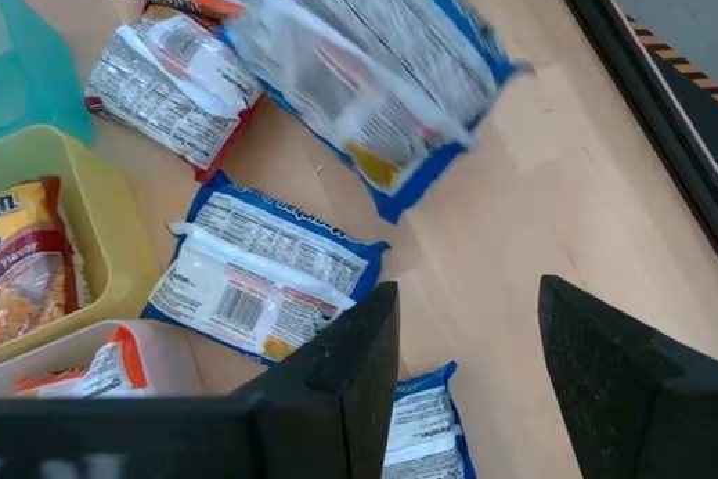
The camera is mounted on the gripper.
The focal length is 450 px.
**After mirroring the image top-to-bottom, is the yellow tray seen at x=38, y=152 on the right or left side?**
Left.

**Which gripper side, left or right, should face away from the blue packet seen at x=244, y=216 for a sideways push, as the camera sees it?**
Right.

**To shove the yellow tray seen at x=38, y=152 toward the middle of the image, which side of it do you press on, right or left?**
Left.

